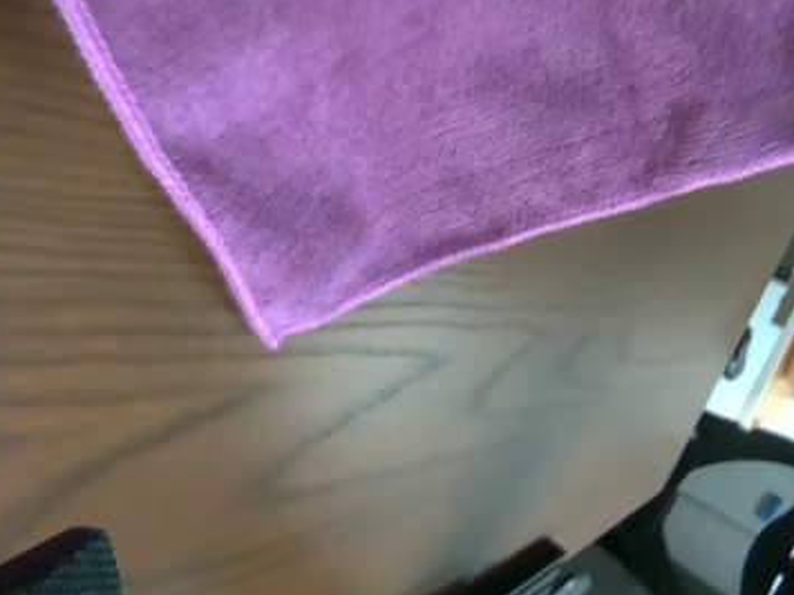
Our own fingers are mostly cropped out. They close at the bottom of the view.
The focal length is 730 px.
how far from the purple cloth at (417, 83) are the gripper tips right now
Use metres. Estimated at 0.162 metres.
